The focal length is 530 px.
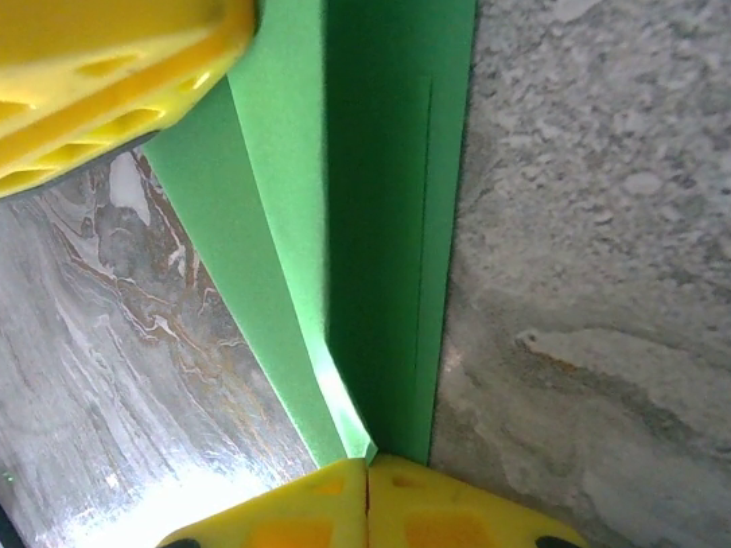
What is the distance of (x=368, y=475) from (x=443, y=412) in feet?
0.05

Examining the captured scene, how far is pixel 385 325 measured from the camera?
0.08 m

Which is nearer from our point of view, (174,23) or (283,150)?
(174,23)

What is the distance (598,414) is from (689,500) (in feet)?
0.04

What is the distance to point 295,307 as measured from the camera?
9.3 cm

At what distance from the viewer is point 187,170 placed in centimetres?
11.0

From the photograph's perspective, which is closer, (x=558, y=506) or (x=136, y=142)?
(x=558, y=506)

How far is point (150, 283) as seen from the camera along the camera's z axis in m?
0.14

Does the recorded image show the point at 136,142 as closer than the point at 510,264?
No

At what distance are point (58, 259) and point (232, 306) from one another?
104 millimetres

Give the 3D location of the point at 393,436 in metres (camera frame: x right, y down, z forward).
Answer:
(0.005, 0.027, 0.085)

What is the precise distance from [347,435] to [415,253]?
38 mm

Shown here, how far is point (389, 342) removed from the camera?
0.08 metres

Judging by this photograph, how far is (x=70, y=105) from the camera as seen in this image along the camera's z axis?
6.6cm

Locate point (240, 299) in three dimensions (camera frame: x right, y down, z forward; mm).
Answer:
(-26, 5, 110)

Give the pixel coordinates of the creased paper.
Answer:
(376, 163)

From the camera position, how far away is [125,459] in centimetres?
18.0

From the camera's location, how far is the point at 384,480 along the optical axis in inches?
3.11
